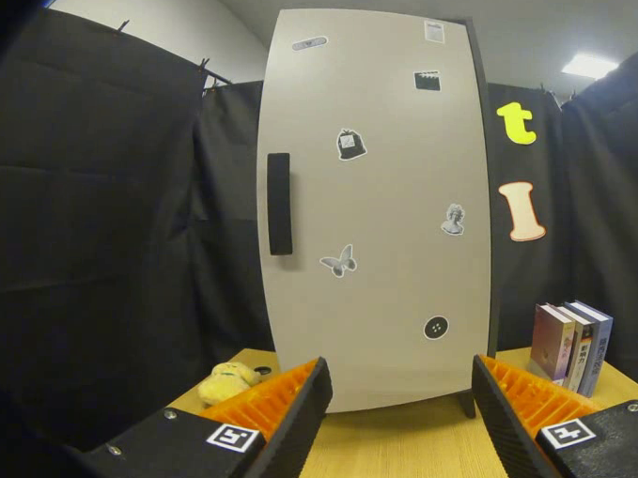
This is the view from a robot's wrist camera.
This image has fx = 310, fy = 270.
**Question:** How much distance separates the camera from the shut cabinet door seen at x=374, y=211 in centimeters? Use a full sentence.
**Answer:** The image puts the shut cabinet door seen at x=374, y=211 at a depth of 34.2 cm.

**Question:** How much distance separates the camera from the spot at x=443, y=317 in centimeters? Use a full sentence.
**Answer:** The image puts the spot at x=443, y=317 at a depth of 35.0 cm.

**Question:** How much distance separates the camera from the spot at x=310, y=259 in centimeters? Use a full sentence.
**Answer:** The image puts the spot at x=310, y=259 at a depth of 34.2 cm.

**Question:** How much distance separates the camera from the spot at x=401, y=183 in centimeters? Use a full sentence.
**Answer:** The image puts the spot at x=401, y=183 at a depth of 34.0 cm.

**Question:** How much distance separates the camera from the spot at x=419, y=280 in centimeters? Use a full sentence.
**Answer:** The image puts the spot at x=419, y=280 at a depth of 34.7 cm.

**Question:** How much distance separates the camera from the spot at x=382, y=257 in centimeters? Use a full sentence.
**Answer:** The image puts the spot at x=382, y=257 at a depth of 34.5 cm.

